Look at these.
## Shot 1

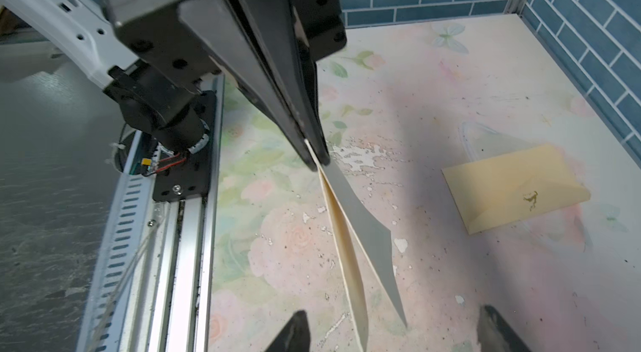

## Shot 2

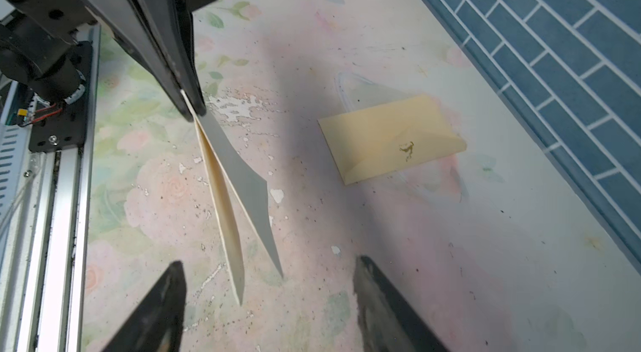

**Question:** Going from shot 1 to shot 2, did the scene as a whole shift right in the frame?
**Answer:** No

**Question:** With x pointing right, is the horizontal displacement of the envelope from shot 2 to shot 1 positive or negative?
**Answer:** Positive

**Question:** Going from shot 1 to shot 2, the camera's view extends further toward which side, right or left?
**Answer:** Right

